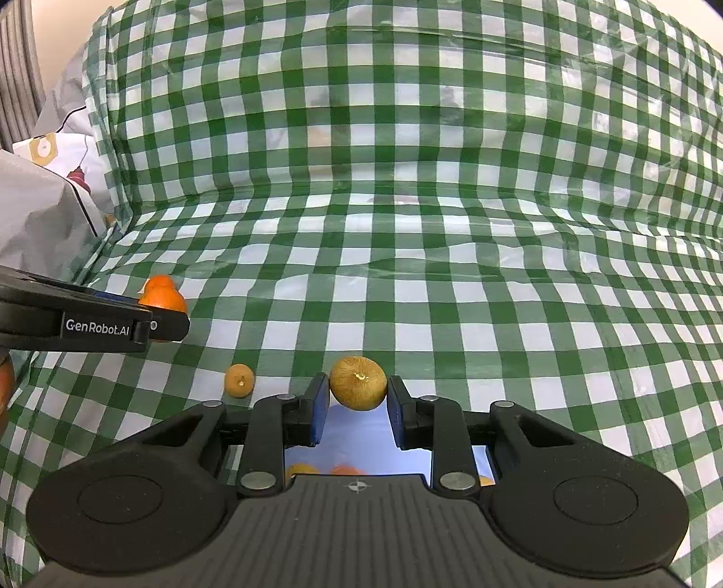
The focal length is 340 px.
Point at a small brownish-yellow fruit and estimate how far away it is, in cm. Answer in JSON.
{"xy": [357, 382], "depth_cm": 13.6}
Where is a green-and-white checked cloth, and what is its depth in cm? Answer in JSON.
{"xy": [475, 196], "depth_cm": 46.2}
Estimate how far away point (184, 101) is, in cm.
39.2
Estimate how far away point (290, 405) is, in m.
0.10
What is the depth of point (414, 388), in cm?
27.0
